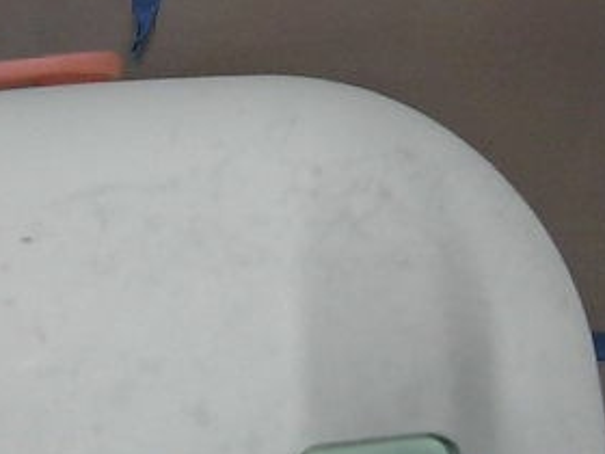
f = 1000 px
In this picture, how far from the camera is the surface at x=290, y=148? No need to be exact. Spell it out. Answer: Sixteen centimetres.
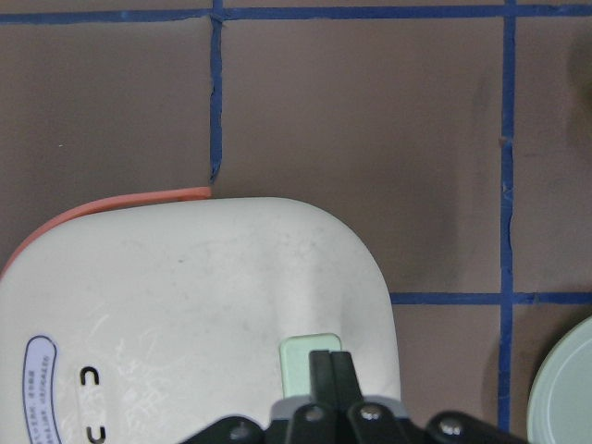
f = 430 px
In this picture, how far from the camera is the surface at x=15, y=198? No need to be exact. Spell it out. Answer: Thirty-seven centimetres.
